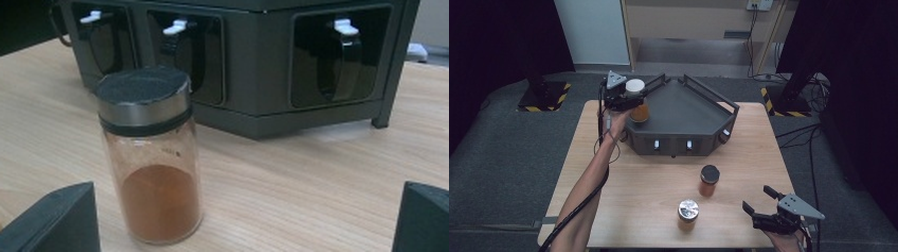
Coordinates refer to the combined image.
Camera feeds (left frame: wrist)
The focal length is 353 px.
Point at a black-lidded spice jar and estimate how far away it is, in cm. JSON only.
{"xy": [151, 154], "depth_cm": 23.6}
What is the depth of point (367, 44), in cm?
34.5
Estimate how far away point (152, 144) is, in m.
0.23
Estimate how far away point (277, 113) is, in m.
0.38
